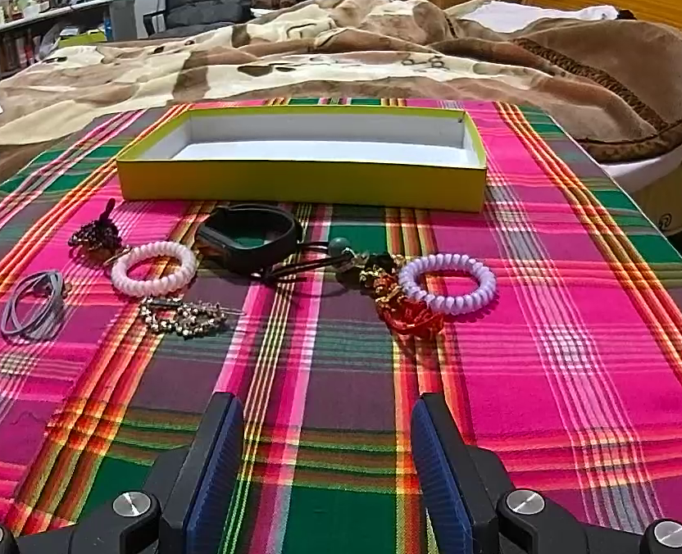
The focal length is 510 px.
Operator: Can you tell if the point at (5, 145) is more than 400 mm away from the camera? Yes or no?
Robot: yes
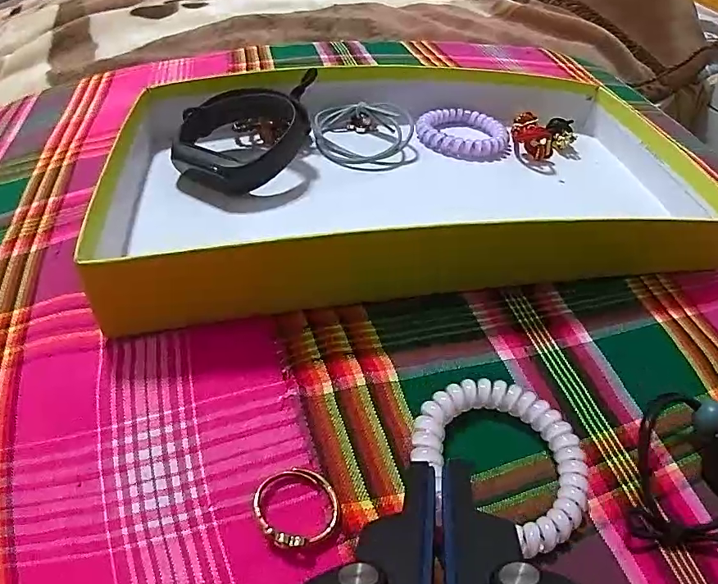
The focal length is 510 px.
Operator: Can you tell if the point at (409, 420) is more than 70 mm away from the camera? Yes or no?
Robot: yes
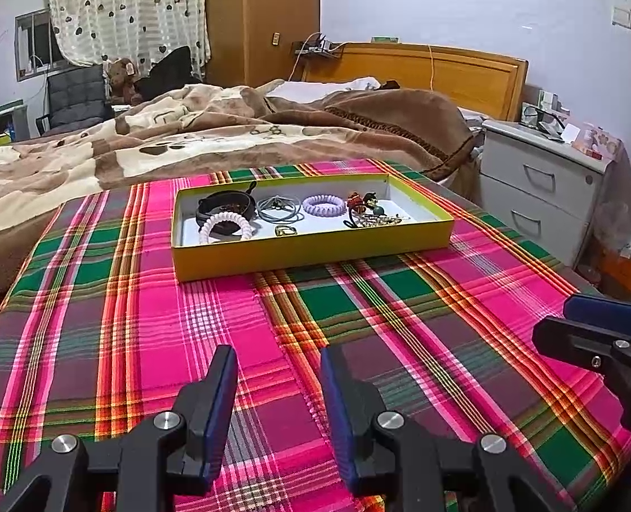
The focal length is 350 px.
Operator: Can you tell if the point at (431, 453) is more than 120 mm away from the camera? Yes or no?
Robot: no
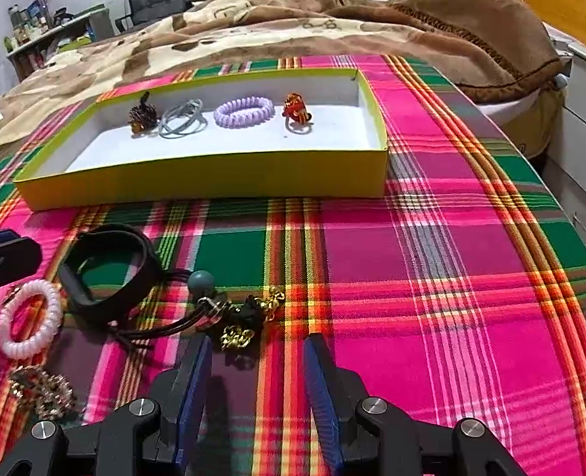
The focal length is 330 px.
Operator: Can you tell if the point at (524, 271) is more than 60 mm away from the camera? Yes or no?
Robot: yes
